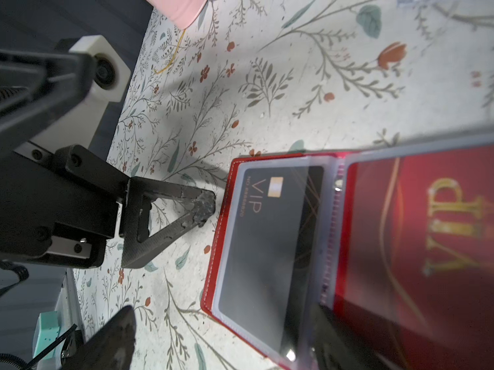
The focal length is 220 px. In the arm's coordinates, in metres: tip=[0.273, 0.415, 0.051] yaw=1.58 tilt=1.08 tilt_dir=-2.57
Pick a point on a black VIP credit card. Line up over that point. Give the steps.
Black VIP credit card: pixel (267, 268)
Where the gripper would land: (264, 315)
Offset right in the picture ≈ 0.004 m
Offset up in the picture ≈ 0.021 m
Picture right, in the arm's axes = (cos(yaw), sin(yaw)) = (cos(1.58), sin(1.58)) = (-0.009, 1.000)
Picture up, in the arm's axes = (-sin(yaw), cos(yaw)) = (-1.000, -0.009)
Move = offset right · picture right + offset up · picture up = 0.004 · (-0.009, 1.000) + 0.021 · (-1.000, -0.009) = (-0.021, 0.004) m
Target = tip + move = (0.273, 0.415) + (-0.021, 0.004) = (0.252, 0.419) m
Length of the move = √((-0.021)² + 0.004²) = 0.021 m
Lined up already (within 0.02 m)? 0.021 ≥ 0.02, so no
